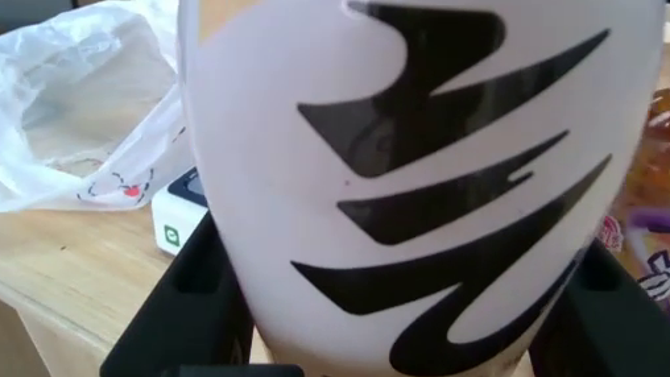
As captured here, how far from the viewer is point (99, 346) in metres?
0.32

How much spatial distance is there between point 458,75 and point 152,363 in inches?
2.43

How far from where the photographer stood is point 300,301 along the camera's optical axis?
0.245ft

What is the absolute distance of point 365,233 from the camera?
63mm

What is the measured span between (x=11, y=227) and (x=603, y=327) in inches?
20.45

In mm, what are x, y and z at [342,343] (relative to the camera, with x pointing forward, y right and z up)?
(77, 1, -28)

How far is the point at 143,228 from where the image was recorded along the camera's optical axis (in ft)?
1.41

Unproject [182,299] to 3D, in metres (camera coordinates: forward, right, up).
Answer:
(0.080, -0.028, -0.020)

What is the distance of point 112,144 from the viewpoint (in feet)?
1.97

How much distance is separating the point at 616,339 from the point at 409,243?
1.59 inches

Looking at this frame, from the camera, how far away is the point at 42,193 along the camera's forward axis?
42.1cm

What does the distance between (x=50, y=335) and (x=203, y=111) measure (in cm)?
38.3

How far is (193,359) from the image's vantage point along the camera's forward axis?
0.230ft

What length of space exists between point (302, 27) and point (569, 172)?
41 mm

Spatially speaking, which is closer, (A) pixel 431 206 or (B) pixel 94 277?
(A) pixel 431 206

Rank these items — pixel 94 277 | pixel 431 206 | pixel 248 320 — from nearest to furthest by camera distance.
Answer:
pixel 431 206 → pixel 248 320 → pixel 94 277

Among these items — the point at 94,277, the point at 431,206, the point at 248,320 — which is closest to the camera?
the point at 431,206

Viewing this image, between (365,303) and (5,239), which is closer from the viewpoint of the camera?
(365,303)

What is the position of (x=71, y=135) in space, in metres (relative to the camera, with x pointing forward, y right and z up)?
(0.605, -0.362, 0.074)

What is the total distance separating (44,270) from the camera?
1.267 feet

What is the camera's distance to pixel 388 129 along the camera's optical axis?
0.177 feet

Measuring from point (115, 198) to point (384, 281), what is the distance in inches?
17.34
